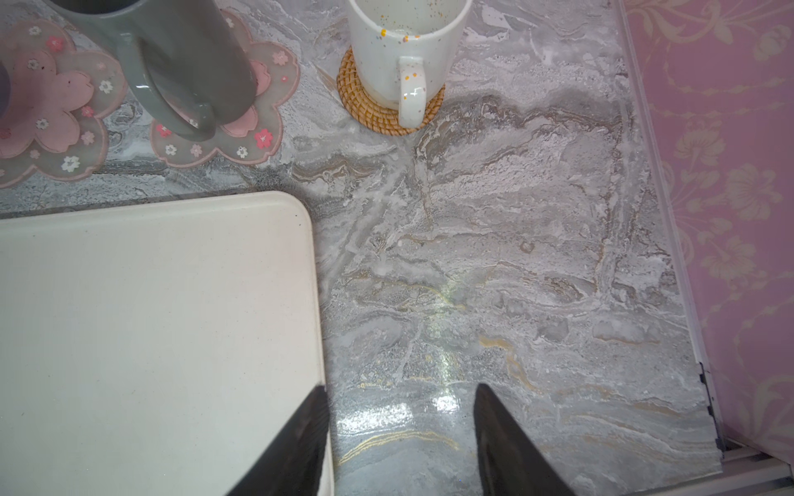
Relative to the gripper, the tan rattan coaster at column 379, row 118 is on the left.
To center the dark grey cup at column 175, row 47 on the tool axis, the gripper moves 5.7 inches to the left and 4.4 inches up.
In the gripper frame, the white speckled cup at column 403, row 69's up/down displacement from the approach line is 3.9 inches up.
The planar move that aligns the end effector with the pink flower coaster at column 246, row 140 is 5.6 inches to the left and 1.9 inches up.
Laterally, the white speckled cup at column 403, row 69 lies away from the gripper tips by 0.2 inches to the right.
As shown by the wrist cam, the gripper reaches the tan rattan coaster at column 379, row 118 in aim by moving up.
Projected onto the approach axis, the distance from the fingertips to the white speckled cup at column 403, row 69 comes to 6.1 inches.
